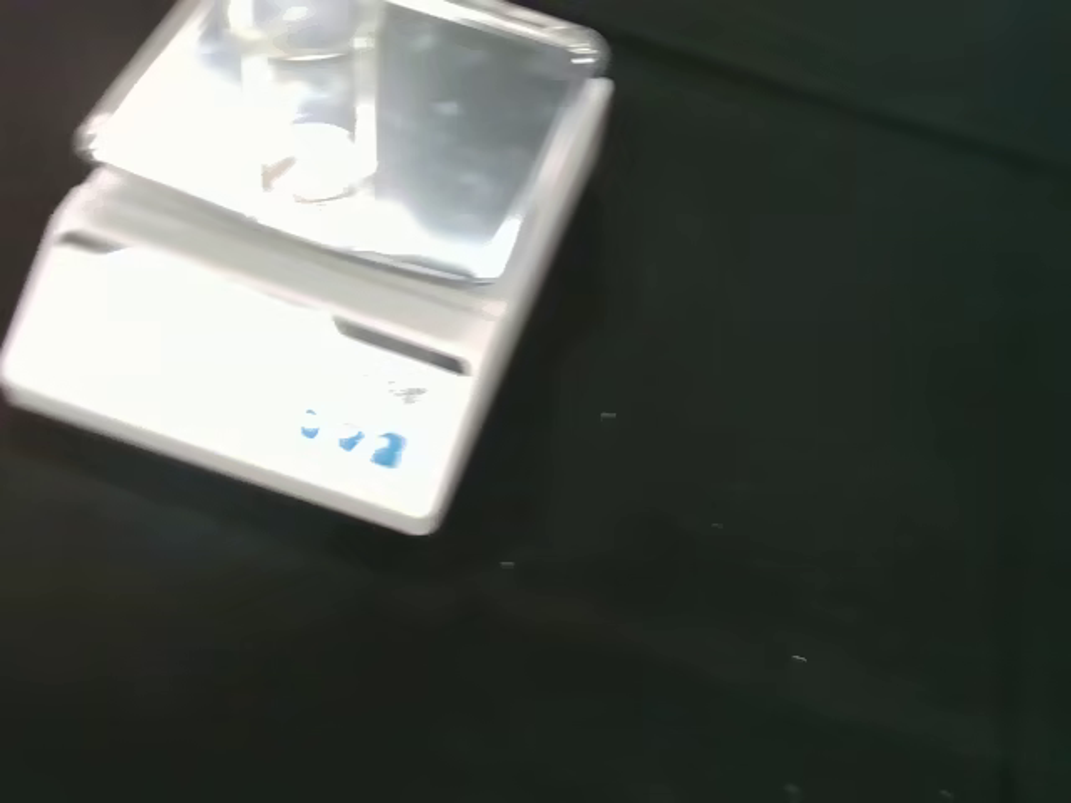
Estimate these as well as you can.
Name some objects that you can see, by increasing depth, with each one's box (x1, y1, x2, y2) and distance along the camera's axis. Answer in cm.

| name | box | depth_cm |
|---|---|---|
| white digital scale | [0, 0, 612, 534] | 42.3 |
| clear glass beaker | [219, 0, 383, 204] | 46.0 |

